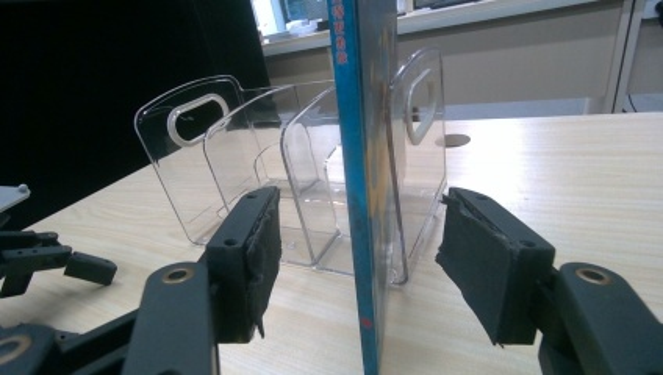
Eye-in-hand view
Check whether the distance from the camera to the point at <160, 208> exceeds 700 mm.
no

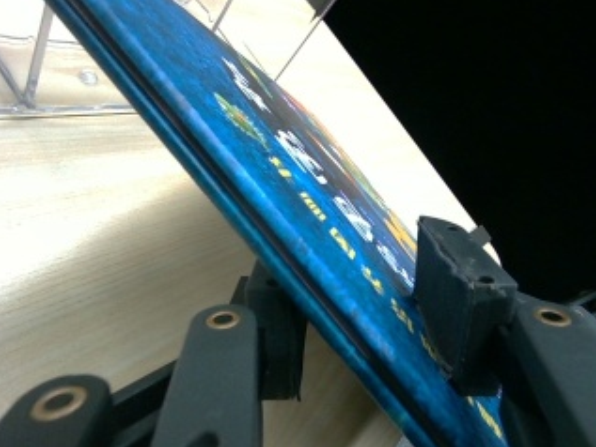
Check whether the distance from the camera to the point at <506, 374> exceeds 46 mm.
yes

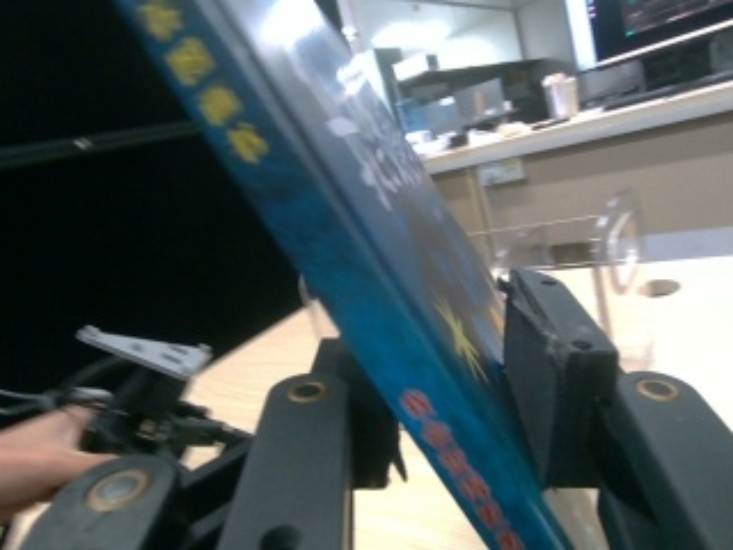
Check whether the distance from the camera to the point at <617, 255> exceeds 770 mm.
no

